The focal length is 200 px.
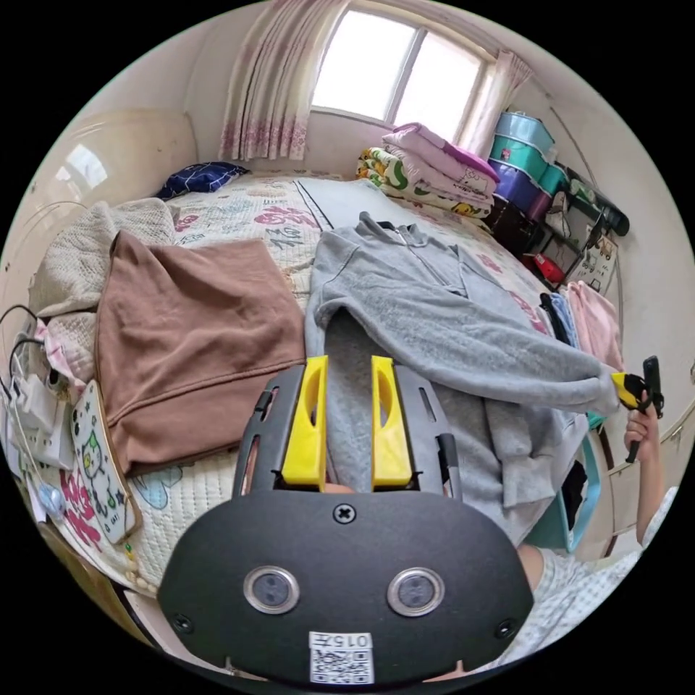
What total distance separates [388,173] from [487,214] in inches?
42.38

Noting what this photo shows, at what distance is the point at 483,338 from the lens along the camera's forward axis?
362 mm

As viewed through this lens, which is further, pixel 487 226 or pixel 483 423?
pixel 487 226

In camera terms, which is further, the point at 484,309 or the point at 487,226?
the point at 487,226

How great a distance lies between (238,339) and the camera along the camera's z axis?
0.814 feet

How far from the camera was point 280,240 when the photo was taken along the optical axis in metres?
0.521

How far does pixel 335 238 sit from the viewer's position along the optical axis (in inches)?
19.50

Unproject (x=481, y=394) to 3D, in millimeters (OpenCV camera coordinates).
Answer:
(210, 64, 282)

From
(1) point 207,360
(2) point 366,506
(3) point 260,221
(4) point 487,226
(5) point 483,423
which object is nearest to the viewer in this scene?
(2) point 366,506

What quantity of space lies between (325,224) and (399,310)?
47.6 cm

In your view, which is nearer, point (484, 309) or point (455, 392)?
point (455, 392)

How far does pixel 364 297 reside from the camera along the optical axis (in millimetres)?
399

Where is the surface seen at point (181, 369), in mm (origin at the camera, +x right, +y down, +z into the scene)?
(-217, 19, 209)

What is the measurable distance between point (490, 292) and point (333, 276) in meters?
0.515

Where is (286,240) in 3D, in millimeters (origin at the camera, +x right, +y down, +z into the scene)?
(-185, -334, 527)

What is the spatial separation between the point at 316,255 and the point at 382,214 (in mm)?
568

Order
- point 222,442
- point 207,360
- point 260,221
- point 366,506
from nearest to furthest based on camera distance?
point 366,506, point 222,442, point 207,360, point 260,221

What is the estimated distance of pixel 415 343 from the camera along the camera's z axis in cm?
32.6

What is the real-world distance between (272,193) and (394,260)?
0.812 m

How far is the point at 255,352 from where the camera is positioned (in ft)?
0.830

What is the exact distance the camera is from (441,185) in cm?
110.4

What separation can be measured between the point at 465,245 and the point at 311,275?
0.923 metres

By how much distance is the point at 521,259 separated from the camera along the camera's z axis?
69.43 inches
